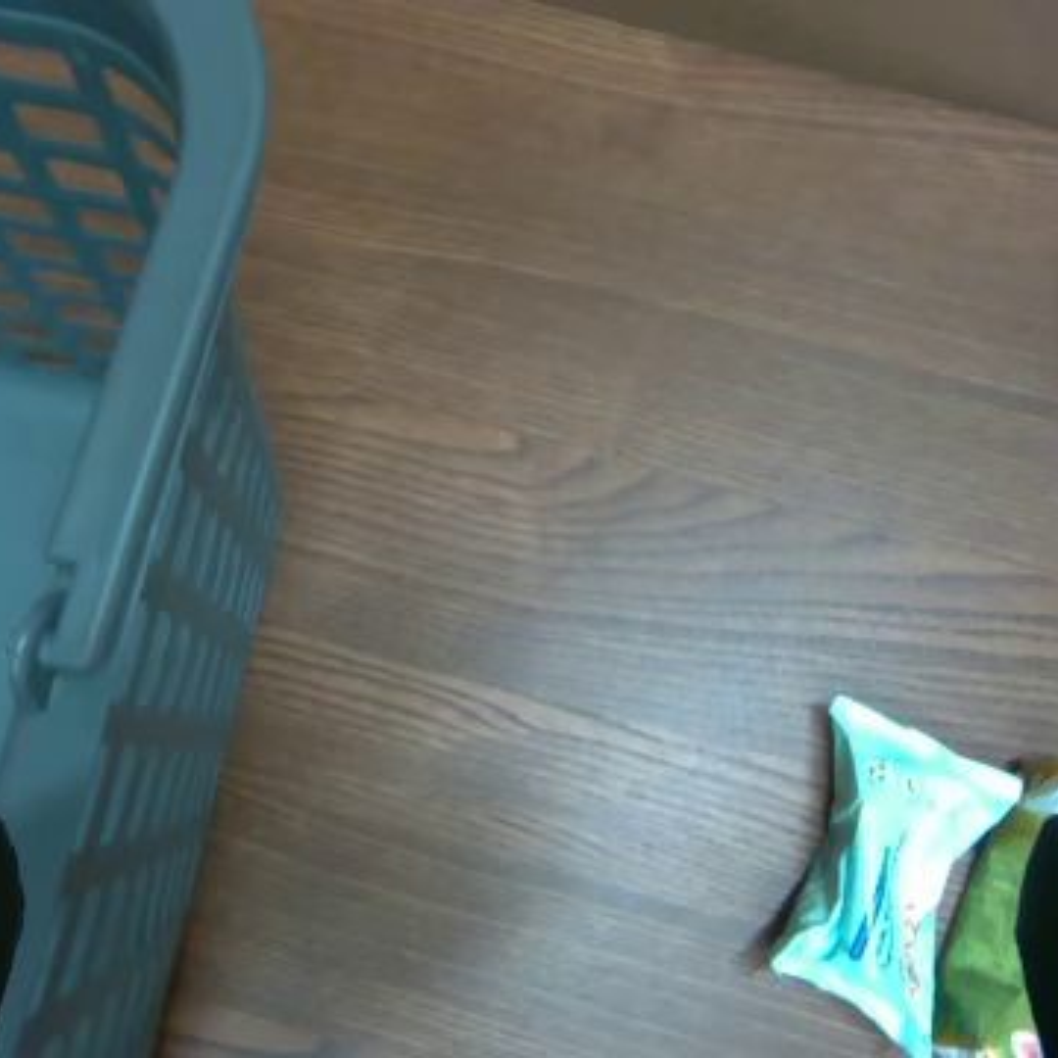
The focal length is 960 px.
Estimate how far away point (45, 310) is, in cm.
39.8
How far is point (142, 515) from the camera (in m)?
0.176
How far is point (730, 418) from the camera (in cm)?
48.1
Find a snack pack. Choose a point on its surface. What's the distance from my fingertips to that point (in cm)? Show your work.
Where the fingertips would meet: pixel (495, 870), depth ≈ 9.5 cm
Snack pack: pixel (921, 797), depth ≈ 40.9 cm
Forward = object depth - fingertip depth = 40.9 - 9.5 = 31.4 cm
Right of the fingertips ≈ 18.0 cm
Down from the fingertips ≈ 8.0 cm
Total distance = √(forward² + right² + down²) = √(31.4² + 18.0² + 8.0²) = 37.1 cm
